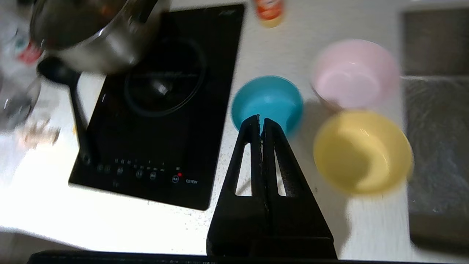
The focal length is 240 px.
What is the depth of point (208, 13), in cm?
53.4
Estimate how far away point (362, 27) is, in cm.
42.6
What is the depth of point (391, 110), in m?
0.371
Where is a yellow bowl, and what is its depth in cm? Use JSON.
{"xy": [362, 149], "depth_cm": 35.8}
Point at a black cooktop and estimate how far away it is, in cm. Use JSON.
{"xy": [155, 131], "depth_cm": 46.4}
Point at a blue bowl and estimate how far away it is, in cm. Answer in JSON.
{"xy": [268, 97], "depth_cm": 40.7}
